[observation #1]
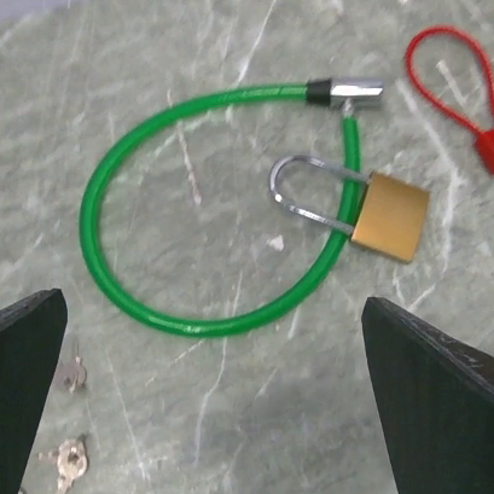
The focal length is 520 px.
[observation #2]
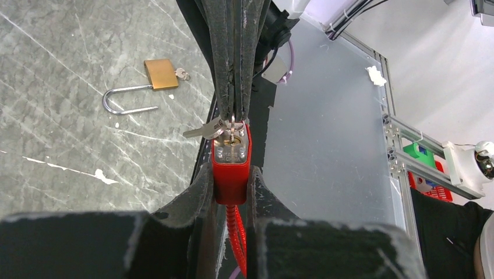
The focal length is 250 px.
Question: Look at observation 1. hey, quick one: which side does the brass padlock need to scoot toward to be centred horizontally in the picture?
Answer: Left.

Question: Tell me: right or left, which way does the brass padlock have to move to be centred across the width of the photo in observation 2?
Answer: Right.

